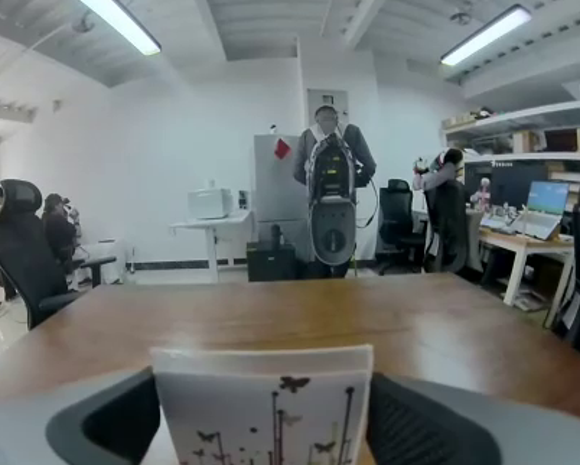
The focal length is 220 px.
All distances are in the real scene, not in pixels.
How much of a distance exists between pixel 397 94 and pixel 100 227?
4.498 metres

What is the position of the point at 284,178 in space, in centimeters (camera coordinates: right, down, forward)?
(-4.4, -53.0, 213.2)

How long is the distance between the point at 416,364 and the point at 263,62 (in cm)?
325.7

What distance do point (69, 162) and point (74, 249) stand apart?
5.964 feet

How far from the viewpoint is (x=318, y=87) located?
238.9cm

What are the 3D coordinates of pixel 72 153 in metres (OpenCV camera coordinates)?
(-3.139, -1.311, 2.281)

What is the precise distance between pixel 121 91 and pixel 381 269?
4171 mm

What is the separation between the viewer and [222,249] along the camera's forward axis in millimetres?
2639

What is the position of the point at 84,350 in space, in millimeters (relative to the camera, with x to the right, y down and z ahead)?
(-326, 180, 225)

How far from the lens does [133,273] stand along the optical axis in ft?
8.244

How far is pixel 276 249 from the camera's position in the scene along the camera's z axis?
1827 mm

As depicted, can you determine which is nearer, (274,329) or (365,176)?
(274,329)

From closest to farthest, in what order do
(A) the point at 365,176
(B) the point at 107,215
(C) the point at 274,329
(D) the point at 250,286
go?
(C) the point at 274,329, (D) the point at 250,286, (A) the point at 365,176, (B) the point at 107,215

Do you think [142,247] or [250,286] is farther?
[142,247]

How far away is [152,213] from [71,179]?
5.054 ft

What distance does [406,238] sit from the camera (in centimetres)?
257.8

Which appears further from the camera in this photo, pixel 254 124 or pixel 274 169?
pixel 254 124

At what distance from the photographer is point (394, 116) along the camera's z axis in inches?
106.09

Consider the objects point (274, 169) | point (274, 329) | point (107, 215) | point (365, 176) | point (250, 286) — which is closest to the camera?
point (274, 329)

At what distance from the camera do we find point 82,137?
89.78 inches

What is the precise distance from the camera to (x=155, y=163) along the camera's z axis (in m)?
2.462

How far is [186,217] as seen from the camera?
2.596 metres

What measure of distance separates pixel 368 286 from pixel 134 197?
3038mm
